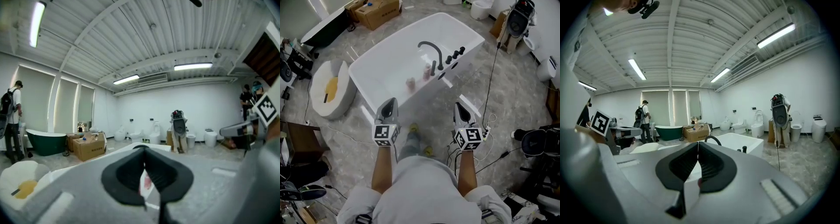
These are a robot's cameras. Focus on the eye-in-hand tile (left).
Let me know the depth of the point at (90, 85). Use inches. 115.9 inches from the camera.
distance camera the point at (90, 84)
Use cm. Around 296.2 centimeters.
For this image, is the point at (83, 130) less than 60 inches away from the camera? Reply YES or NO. NO
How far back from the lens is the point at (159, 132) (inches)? Around 114.2 inches.
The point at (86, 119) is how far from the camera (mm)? I'd estimate 2843 millimeters.
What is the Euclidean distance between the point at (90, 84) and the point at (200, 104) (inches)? Around 189.2 inches.
